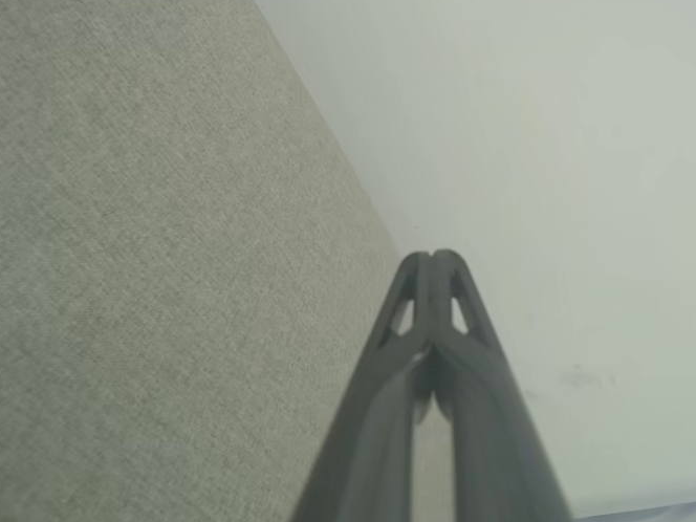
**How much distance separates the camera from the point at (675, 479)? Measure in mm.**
I'd say 978 millimeters.

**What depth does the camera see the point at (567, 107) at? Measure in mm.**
It's 578 millimeters away.

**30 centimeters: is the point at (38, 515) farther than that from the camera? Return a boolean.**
false

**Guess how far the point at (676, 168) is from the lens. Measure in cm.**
It's roughly 59.0 centimeters from the lens.

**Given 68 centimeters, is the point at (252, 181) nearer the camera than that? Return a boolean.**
true

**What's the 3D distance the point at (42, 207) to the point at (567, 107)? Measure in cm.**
Approximately 56.0 centimeters.

